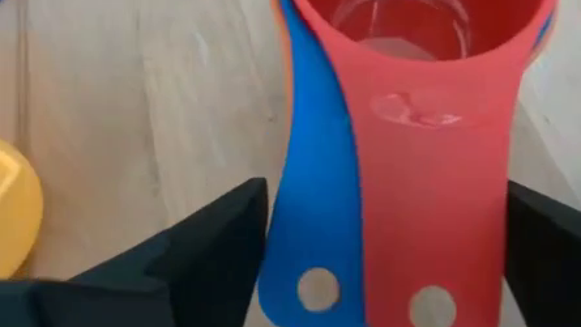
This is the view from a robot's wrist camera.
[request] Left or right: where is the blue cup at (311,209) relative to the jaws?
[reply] left
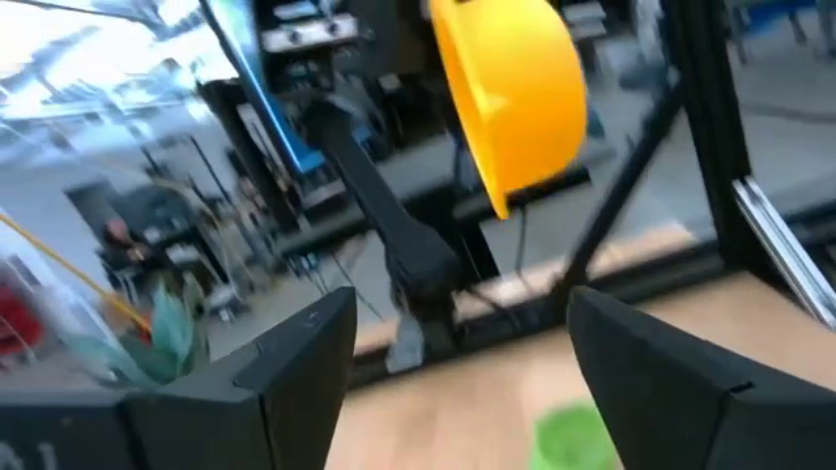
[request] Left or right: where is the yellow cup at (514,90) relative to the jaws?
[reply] right
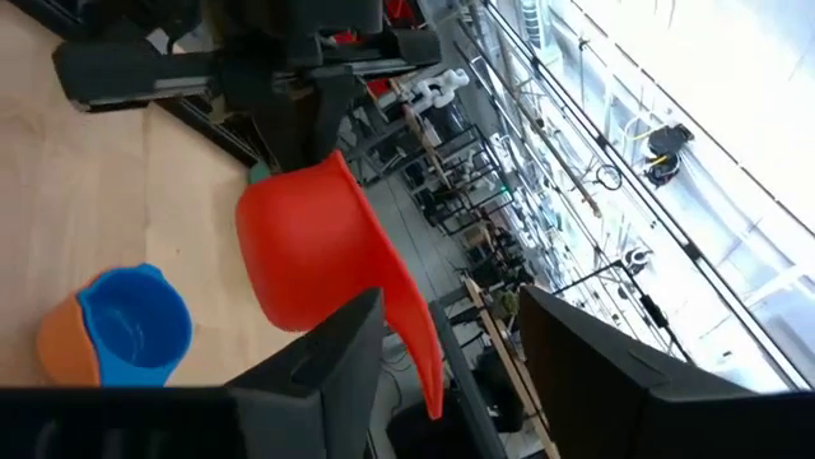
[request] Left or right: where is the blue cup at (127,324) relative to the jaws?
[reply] left
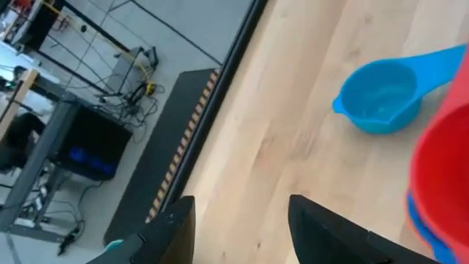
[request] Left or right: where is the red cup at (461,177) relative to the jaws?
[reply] right
